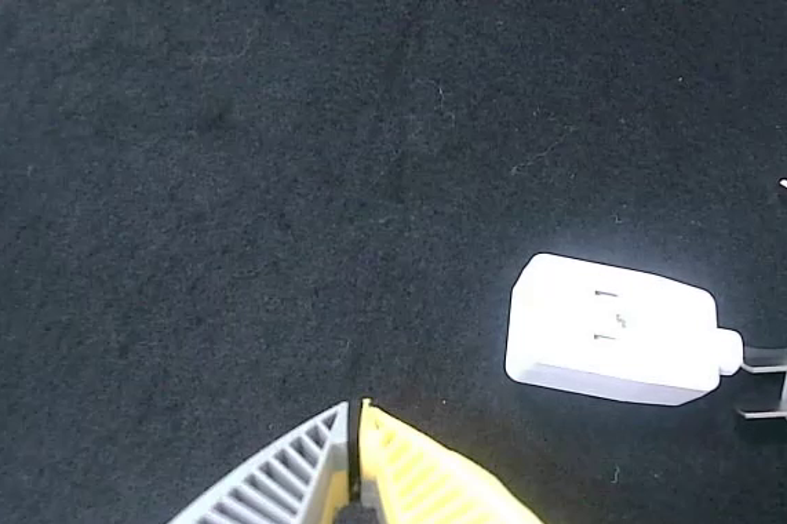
[request] To pick up the plug located at (596, 330), how wide is it across (cm)? Return JSON.
[reply] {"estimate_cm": 3.2}
[request] depth of the plug located at (596, 330)
[cm] Return JSON.
[reply] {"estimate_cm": 15.0}
[request] What's the overall length of the plug located at (596, 330) (cm)? Return JSON.
[reply] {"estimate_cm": 5.8}
